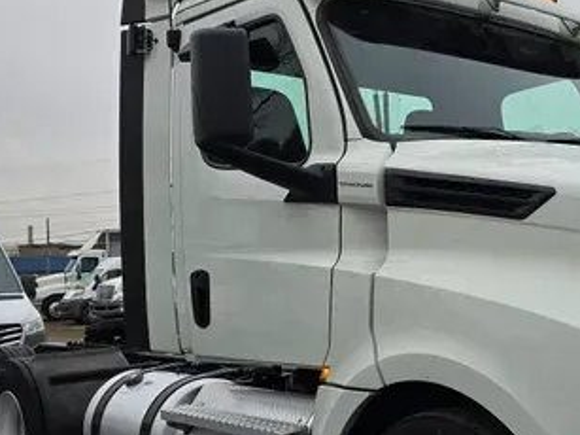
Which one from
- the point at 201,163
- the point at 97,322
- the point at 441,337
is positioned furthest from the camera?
the point at 97,322

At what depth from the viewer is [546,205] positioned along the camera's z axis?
2.80 meters

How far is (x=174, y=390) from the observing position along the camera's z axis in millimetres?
4651

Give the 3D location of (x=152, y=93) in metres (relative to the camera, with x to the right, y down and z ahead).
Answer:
(-0.66, -0.60, 4.59)

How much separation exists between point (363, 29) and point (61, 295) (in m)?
28.0

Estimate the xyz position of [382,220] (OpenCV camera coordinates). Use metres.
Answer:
(0.34, 0.01, 3.30)

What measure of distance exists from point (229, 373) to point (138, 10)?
1861 millimetres

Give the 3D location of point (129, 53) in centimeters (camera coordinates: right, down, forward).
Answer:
(-79, -81, 472)

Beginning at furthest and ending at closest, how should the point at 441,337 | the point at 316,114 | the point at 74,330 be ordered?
the point at 74,330
the point at 316,114
the point at 441,337

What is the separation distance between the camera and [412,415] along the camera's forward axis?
295cm

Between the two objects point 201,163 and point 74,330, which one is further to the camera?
point 74,330

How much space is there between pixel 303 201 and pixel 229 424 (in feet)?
3.17

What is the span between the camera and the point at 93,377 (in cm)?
570

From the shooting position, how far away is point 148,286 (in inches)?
181

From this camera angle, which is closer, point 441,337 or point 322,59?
point 441,337

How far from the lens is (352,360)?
3.19 m

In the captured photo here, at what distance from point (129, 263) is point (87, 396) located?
122 centimetres

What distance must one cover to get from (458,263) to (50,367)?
3.59 metres

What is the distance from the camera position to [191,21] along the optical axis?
4388 millimetres

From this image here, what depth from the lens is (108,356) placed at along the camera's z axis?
6.06m

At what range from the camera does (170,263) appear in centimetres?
440

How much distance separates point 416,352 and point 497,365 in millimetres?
331

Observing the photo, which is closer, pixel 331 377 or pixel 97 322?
pixel 331 377
